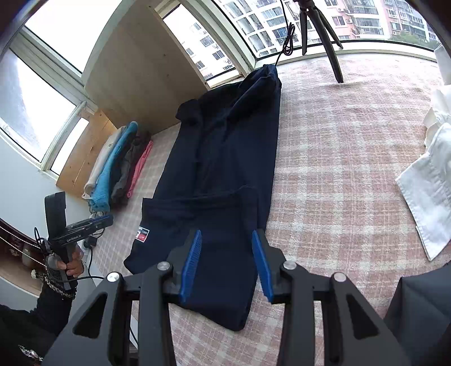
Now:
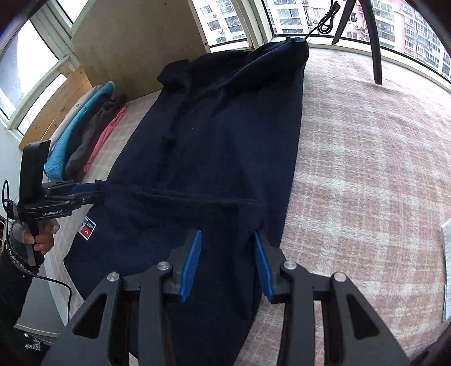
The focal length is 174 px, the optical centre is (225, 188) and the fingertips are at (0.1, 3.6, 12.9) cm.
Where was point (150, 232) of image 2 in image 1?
[192, 226]
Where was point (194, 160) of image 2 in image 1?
[215, 174]
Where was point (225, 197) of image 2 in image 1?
[236, 190]
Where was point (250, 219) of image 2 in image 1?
[250, 198]
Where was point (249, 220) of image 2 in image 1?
[249, 199]
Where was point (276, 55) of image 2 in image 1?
[256, 89]
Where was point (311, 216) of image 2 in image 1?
[287, 191]
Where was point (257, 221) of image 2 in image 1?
[254, 199]
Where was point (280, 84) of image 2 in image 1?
[262, 110]
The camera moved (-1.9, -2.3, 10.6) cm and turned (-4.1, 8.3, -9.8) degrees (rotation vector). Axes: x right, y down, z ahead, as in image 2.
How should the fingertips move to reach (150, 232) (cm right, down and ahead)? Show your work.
Match in image 1: (192, 226)
Lens distortion: too large to triangulate
Depth by eye ≈ 16.0 cm
Right of the camera ≈ -7.5 cm
Down from the camera ≈ 4.5 cm
From the fingertips = (right, down, depth) - fingertips = (-7.5, 4.5, 16.0) - (0.1, 3.6, 12.9) = (-7.6, 0.9, 3.1) cm
Would closing now pinch that exact spot? no
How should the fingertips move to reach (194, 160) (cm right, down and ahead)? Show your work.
Match in image 1: (215, 174)
Lens distortion: small
With the camera's turn undone = (215, 174) rotated by (4.1, -8.3, 9.8) degrees = (193, 157)
Parallax in y = 157 - 160 = -3 px, too small to triangulate
Depth by eye ≈ 17.7 cm
Right of the camera = (x - centre x) × depth / focal length = (194 - 225) × 17.7 / 174 = -3.2 cm
Down from the camera = (y - centre y) × depth / focal length = (160 - 188) × 17.7 / 174 = -2.8 cm
From the fingertips = (right, down, depth) - fingertips = (-3.2, -2.8, 17.7) - (0.1, 3.6, 12.9) = (-3.3, -6.4, 4.8) cm
Would closing now pinch that exact spot? no
